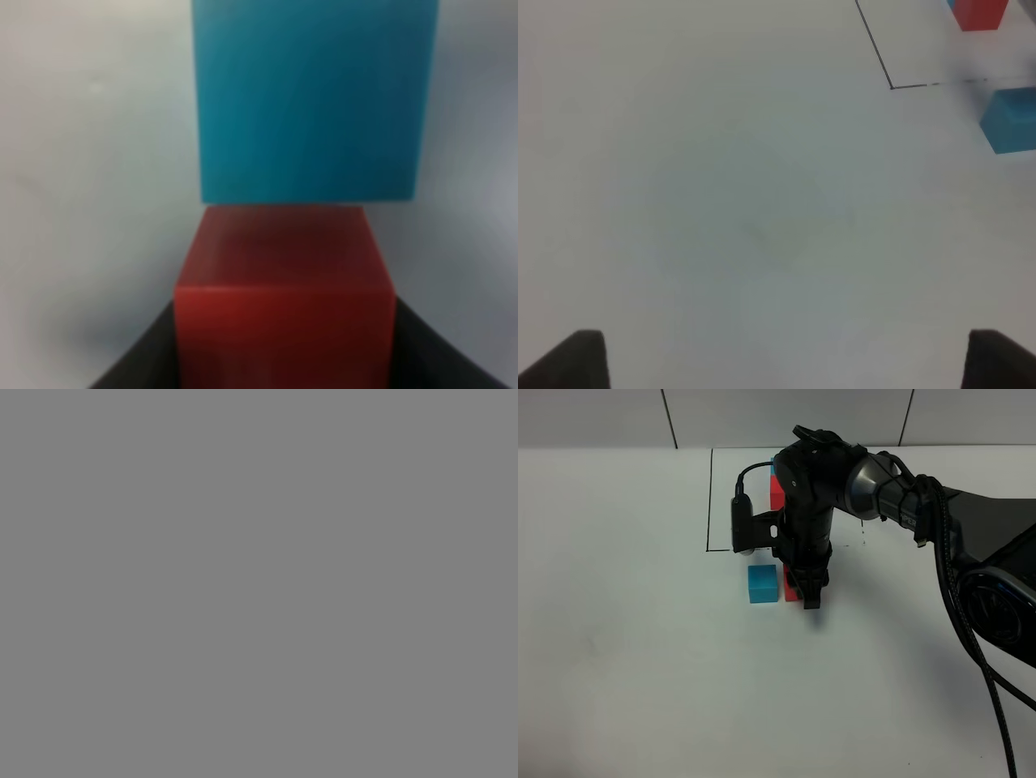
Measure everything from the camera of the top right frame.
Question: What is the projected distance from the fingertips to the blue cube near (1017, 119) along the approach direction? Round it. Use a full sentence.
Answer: Measured along the approach axis, the fingertips are short of the blue cube near (1017, 119) by 28 cm.

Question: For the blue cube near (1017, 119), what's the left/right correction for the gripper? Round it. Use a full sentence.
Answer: Taken left-right from the claw, the blue cube near (1017, 119) is located 21 cm to the right.

